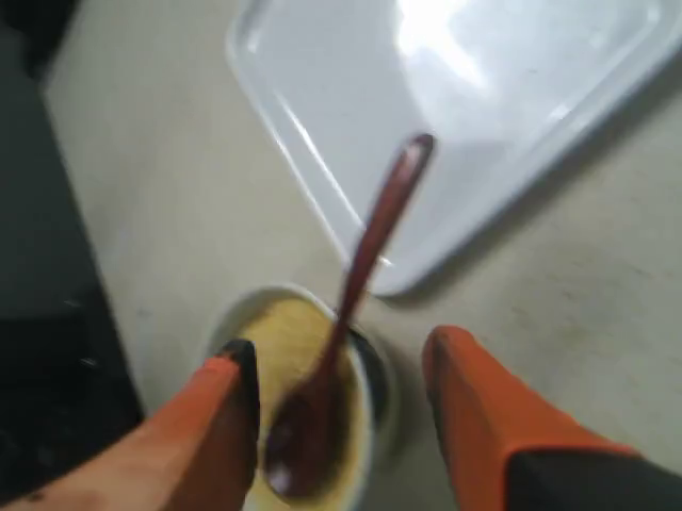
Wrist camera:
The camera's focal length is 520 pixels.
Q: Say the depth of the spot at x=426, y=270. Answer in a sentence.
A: From where the picture was taken, the spot at x=426, y=270 is about 9.7 inches away.
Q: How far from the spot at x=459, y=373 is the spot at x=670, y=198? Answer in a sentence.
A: The estimated distance from the spot at x=459, y=373 to the spot at x=670, y=198 is 5.3 inches.
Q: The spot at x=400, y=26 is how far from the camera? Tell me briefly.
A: The camera depth at the spot at x=400, y=26 is 11.1 inches.
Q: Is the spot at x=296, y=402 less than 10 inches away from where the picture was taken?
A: yes
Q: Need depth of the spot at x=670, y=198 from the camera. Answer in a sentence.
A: The spot at x=670, y=198 appears at a camera distance of 7.3 inches.
